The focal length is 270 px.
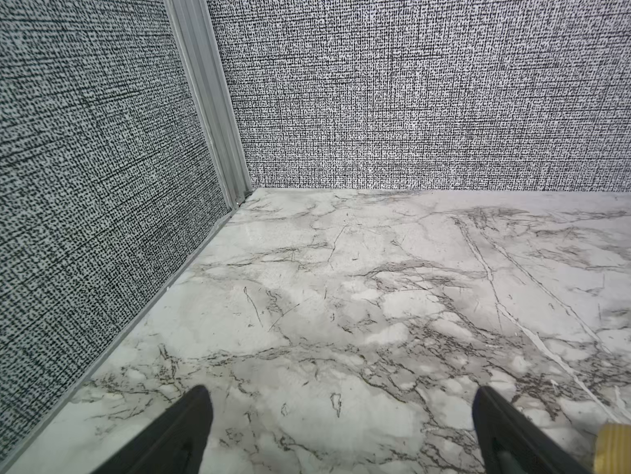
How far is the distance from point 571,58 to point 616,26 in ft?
0.170

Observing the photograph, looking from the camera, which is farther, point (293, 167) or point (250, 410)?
point (293, 167)

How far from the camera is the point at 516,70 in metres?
0.379

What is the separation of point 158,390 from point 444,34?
51.8 cm

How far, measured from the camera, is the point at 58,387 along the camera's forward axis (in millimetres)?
287

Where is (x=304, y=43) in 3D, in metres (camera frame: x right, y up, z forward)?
(-0.015, 0.280, 0.434)

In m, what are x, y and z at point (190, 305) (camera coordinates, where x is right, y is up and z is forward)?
(-0.128, -0.067, 0.295)

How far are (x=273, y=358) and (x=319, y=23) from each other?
0.436 metres

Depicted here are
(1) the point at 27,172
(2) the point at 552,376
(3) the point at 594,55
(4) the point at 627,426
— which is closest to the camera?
(4) the point at 627,426

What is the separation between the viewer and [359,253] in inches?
12.99

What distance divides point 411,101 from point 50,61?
1.412 ft

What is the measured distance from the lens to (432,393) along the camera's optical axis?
0.630ft

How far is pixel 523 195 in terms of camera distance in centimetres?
39.2

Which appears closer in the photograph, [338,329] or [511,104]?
[338,329]

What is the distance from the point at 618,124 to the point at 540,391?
438mm

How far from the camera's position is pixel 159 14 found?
1.299 feet

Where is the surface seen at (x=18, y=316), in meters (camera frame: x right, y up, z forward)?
(-0.254, -0.064, 0.259)

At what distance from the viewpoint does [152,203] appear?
391mm

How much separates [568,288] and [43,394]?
0.511 m

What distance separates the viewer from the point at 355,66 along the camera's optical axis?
43.0cm

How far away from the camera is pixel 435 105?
0.427m

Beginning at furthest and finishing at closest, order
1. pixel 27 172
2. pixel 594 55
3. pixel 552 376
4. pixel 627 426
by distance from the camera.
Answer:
pixel 594 55
pixel 27 172
pixel 552 376
pixel 627 426

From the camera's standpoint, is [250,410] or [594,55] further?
[594,55]
